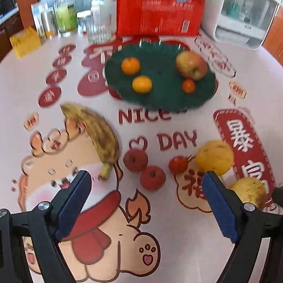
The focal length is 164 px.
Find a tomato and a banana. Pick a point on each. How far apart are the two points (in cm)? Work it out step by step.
Tomato: at (178, 164), depth ≈ 22.0 cm
Banana: at (95, 135), depth ≈ 22.6 cm
Gap in the image plane ≈ 12.3 cm
Depth gap = 22.6 - 22.0 = 0.6 cm
Distance = √(gap in the image plane² + depth gap²) = √(12.3² + 0.6²) = 12.3 cm
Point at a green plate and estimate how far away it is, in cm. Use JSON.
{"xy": [162, 101], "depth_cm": 29.9}
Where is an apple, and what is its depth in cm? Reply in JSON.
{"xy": [191, 65], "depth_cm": 29.9}
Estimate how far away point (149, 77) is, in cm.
33.6
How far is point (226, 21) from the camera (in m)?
0.406
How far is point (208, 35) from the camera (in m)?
0.526
